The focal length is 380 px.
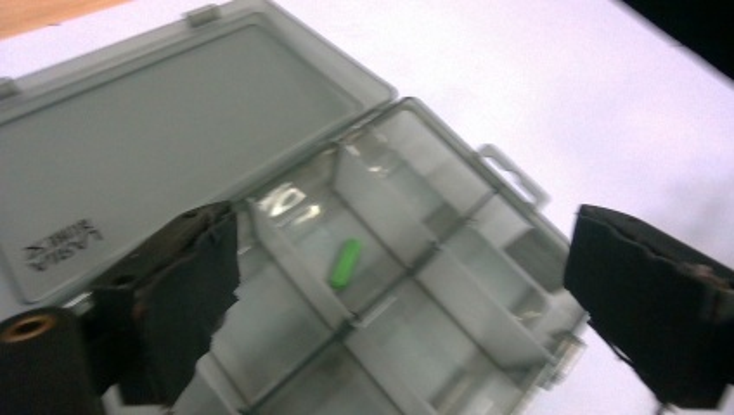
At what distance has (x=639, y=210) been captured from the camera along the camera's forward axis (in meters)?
0.240

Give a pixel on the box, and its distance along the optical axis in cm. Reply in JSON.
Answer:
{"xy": [450, 286], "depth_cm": 16.9}

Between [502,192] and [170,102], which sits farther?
[170,102]

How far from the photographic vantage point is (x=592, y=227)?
0.085 metres

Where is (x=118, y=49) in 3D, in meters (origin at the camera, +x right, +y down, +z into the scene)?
(-0.147, -0.094, 0.220)

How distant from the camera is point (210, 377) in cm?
15.6

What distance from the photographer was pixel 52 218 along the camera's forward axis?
0.541ft

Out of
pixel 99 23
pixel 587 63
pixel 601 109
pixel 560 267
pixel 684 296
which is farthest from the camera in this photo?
pixel 587 63

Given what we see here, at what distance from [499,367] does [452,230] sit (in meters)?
0.069

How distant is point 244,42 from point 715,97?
1.212 ft

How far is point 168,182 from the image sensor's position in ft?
0.613

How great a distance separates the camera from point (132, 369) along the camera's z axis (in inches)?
2.43

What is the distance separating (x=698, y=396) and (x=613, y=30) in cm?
35.7

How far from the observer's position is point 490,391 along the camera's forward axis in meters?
0.175

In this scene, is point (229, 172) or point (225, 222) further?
point (229, 172)

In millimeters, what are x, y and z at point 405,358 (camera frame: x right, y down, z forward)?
(18, 70, 174)

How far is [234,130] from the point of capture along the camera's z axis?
0.682ft

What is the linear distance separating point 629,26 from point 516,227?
0.272 meters
